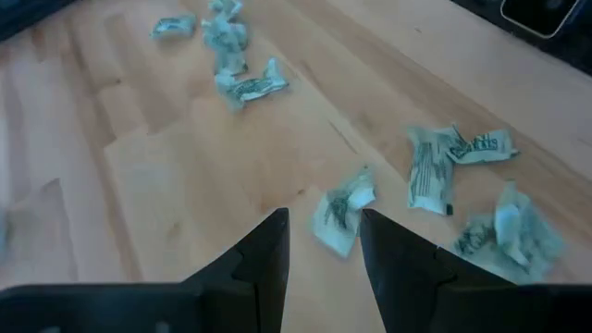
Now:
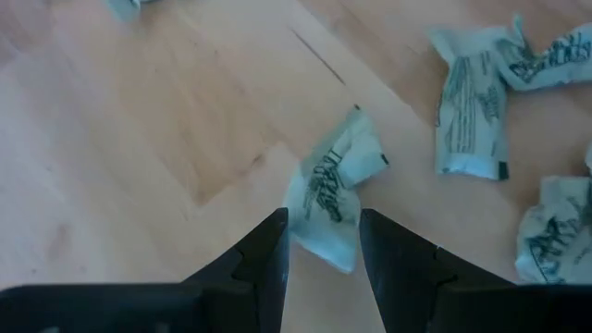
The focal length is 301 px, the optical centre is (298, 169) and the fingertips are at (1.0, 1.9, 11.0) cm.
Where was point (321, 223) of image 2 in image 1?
[334, 227]
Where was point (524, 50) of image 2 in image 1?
[460, 141]
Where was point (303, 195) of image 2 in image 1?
[325, 209]
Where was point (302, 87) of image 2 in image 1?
[332, 153]
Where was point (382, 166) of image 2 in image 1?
[373, 198]
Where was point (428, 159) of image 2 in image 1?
[403, 199]
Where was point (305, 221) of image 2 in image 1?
[324, 226]
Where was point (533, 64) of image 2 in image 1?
[463, 148]
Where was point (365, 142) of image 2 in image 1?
[366, 186]
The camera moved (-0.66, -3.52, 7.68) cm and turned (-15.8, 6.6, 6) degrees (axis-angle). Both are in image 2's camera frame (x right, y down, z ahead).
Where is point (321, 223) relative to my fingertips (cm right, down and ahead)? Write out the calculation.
Match in image 1: (334, 227)
Lens distortion: small
Without the rotation = (334, 227) rotated by (15.8, -6.6, -6) degrees = (300, 141)
Parallax in y = 141 - 223 = -82 px
Pixels from centre = 141 - 169 = -28 px
Depth = (focal length · move down - pixels from centre · move ahead) / parallax = (301 · (-3.52) - (-28) · 7.68) / (-82) = (-1059.52 - (-215.04)) / (-82) = -844.48 / (-82) = 10.3 cm
Right of the camera = (x - centre x) · depth / focal length = (321 - 298) · 10.3 / 301 = 0.8 cm
Down from the camera = (y - centre y) · depth / focal length = (223 - 169) · 10.3 / 301 = 1.8 cm
Offset = (right, down, depth) - fingertips = (0.8, 1.8, 10.3) - (1.0, 1.9, 11.0) = (-0.2, -0.1, -0.7) cm
Between the fingers? yes
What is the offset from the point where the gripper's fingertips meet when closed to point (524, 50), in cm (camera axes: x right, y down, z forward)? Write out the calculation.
Match in image 1: (460, 141)
Lens distortion: small
Without the rotation = (460, 141) rotated by (15.8, -6.6, -6) degrees = (419, 41)
Parallax in x = 419 - 524 = -105 px
Pixels from centre = 419 - 298 = 121 px
Depth = (focal length · move right - pixels from centre · move ahead) / parallax = (301 · (-0.66) - 121 · 7.68) / (-105) = (-198.66 - 929.28) / (-105) = -1127.94 / (-105) = 10.7 cm
Right of the camera ≈ 8.2 cm
Down from the camera ≈ -4.3 cm
Offset = (right, down, depth) - fingertips = (8.2, -4.3, 10.7) - (1.0, 1.9, 11.0) = (7.2, -6.2, -0.3) cm
Between the fingers? no
